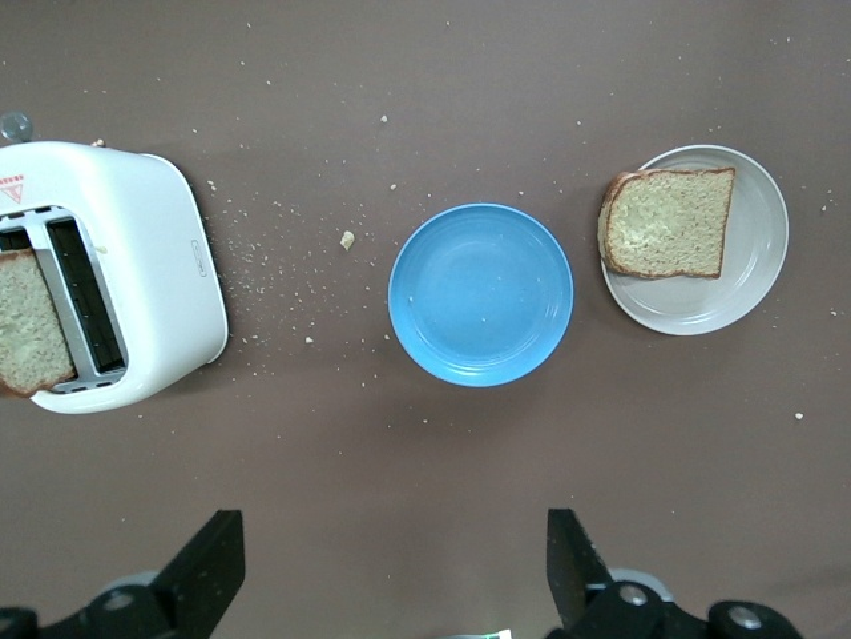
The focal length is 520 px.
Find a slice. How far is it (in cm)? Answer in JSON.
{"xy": [662, 218], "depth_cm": 52.0}
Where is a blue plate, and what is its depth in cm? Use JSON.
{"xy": [480, 300], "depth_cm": 56.9}
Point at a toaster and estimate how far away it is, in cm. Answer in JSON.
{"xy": [108, 218], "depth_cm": 40.3}
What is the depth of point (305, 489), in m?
0.62
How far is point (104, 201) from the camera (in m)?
0.40
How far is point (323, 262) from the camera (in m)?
0.57
